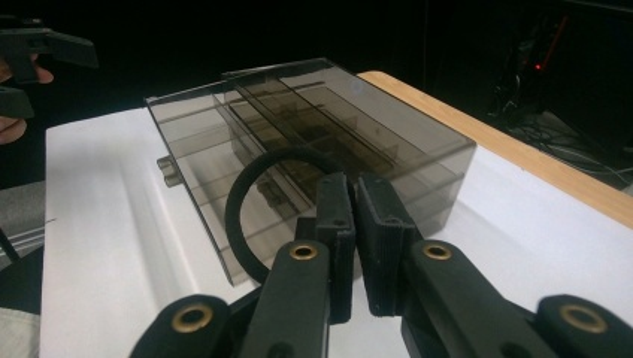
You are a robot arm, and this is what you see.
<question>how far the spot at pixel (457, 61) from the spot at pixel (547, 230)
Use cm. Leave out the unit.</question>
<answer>145</answer>
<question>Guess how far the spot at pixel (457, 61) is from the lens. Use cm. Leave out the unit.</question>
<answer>157</answer>
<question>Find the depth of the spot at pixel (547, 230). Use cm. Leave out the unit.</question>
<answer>34</answer>
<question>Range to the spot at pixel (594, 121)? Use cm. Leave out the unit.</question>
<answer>158</answer>
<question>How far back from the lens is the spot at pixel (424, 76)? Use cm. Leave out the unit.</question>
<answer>161</answer>
